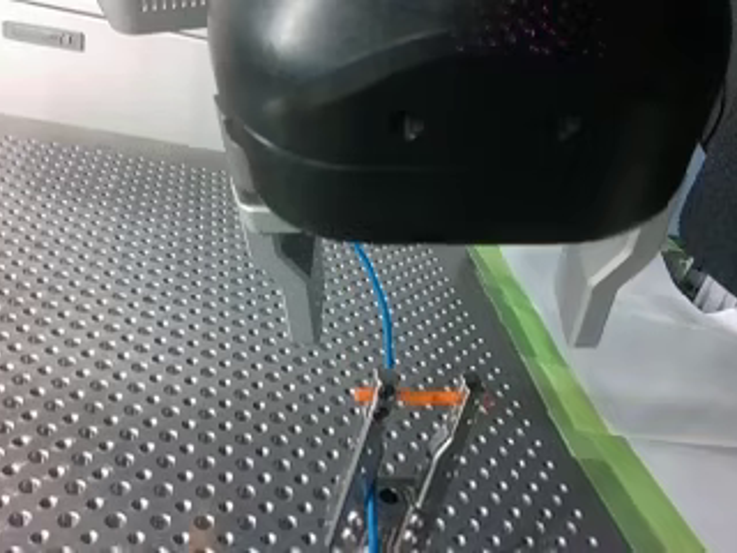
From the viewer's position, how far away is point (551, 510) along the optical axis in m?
0.401

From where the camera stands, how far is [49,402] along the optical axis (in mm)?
386

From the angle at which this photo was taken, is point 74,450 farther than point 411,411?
No

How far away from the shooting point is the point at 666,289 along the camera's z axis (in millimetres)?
822

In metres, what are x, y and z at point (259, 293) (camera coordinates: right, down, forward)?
(-0.084, 0.013, 0.541)

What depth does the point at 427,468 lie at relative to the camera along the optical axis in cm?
20.3

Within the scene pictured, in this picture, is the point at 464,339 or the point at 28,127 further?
the point at 28,127

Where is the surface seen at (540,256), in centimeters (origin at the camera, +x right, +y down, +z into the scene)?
(18.8, -2.1, 76.1)

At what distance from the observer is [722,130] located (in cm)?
83.2

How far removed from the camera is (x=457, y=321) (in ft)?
1.890

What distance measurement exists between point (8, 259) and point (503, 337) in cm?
37.6

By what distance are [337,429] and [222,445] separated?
0.070m

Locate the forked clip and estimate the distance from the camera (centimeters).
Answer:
(443,445), 19.7 centimeters

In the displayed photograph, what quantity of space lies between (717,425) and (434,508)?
0.414 meters

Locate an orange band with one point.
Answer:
(429, 399)

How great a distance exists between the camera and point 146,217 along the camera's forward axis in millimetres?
612

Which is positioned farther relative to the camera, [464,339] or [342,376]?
[464,339]

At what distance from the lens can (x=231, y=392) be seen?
0.428 m
